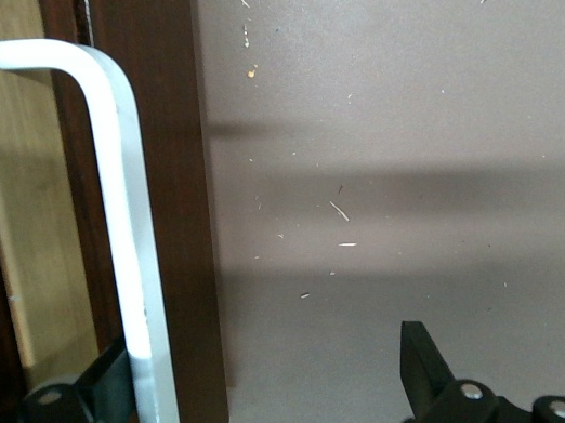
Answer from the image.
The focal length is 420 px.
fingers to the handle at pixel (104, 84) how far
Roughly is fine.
Approximately 11cm.
